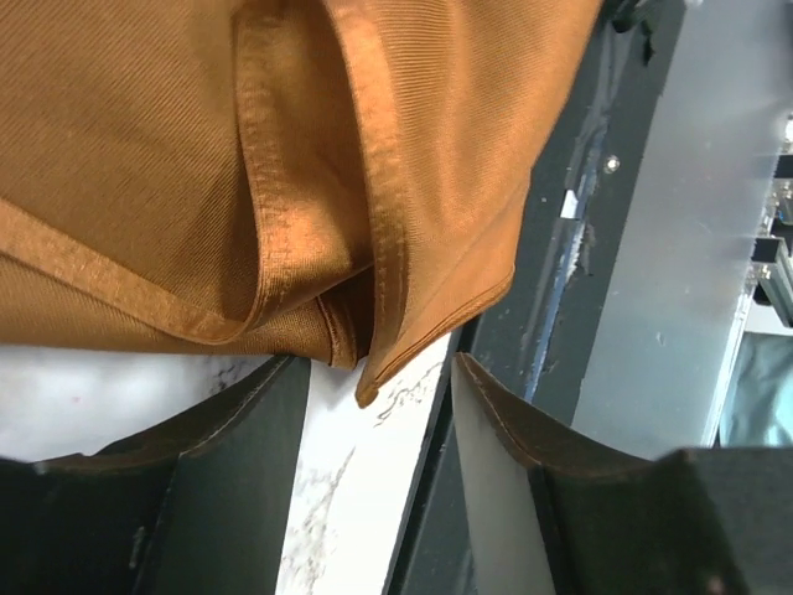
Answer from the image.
What's the distance from the claw tips to the napkin @ (x=310, y=161) (centimeters)?
approximately 6.4 cm
